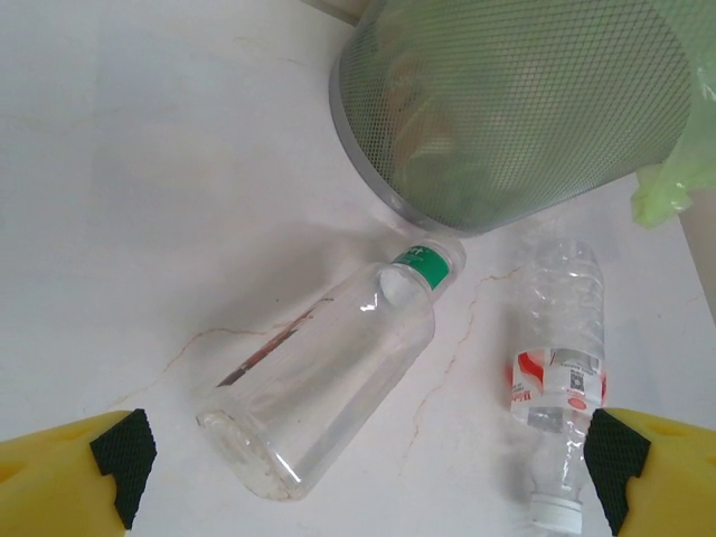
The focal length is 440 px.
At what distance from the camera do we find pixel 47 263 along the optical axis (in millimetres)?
217

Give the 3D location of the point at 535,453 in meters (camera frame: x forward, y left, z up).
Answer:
(0.327, -0.132, -0.139)

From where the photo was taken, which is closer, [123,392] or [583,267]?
[123,392]

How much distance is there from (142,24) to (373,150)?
175 millimetres

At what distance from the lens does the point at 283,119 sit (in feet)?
1.066

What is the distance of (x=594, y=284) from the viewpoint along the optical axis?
1.190 feet

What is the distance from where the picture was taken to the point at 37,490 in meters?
0.063

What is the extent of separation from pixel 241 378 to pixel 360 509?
12.7cm

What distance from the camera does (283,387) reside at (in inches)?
7.69

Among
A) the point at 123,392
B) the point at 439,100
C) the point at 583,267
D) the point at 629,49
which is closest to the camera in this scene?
the point at 629,49

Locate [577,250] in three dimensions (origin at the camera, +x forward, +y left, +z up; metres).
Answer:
(0.380, -0.190, 0.015)

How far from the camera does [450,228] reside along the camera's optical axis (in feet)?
1.184

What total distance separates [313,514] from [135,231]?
0.615ft

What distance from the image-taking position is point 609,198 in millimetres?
564

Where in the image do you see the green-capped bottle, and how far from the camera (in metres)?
(324, 375), 0.207 metres

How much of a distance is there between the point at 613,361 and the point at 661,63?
1.129ft

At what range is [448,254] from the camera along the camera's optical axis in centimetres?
30.6
